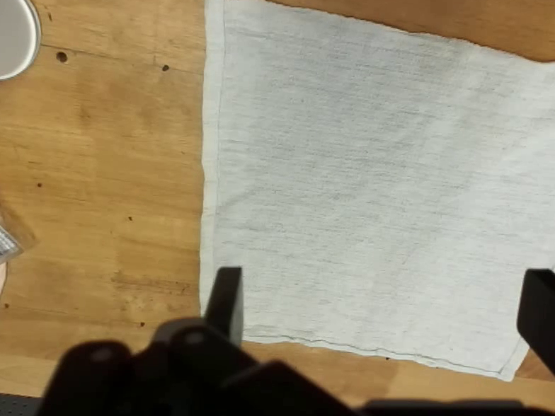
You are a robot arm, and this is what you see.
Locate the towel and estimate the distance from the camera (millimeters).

column 396, row 168, 518 mm

